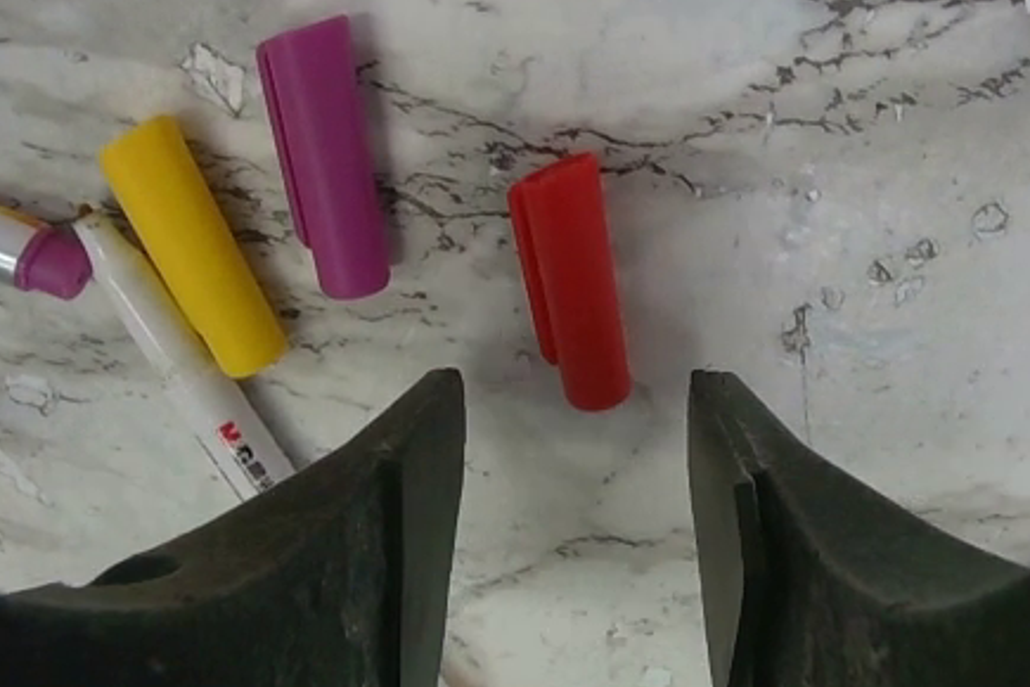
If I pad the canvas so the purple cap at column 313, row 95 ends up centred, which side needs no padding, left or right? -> Right.
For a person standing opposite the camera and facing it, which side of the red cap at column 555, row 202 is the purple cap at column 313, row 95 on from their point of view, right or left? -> Right.
